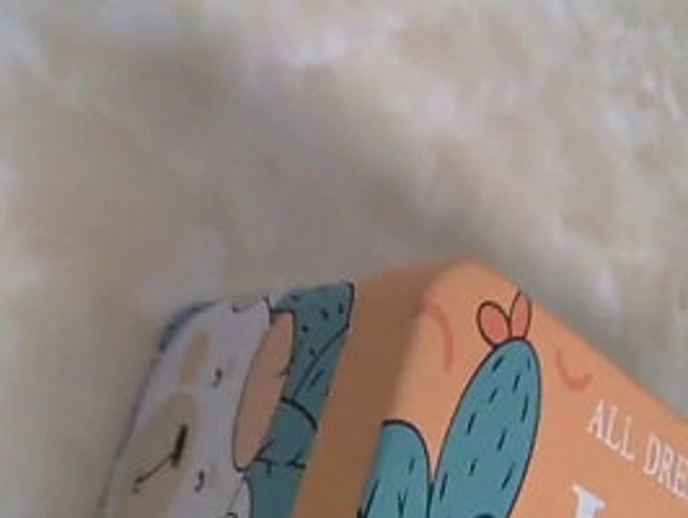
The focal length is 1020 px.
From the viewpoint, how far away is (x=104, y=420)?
19.7 cm

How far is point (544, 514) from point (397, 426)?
0.124 feet

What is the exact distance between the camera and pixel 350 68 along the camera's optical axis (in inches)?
10.08

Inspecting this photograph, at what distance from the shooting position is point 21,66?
0.632 ft

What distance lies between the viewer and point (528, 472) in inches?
6.65

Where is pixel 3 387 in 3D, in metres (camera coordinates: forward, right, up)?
(0.183, -0.063, -0.024)

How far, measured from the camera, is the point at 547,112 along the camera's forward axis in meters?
0.313

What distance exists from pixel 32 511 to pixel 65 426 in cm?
1.7

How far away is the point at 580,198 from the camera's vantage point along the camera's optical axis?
320mm

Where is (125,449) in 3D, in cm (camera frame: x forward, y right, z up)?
(19.6, -4.3, -3.7)

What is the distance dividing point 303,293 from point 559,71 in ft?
0.551

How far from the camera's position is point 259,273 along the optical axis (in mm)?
228

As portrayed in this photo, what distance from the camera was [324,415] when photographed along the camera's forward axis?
0.520 feet

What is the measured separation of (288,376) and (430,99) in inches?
4.96

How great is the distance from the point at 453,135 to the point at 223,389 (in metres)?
0.125

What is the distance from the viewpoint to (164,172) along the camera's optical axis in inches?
8.40

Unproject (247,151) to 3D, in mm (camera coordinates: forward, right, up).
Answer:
(230, -22, 24)

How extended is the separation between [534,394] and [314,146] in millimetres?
96
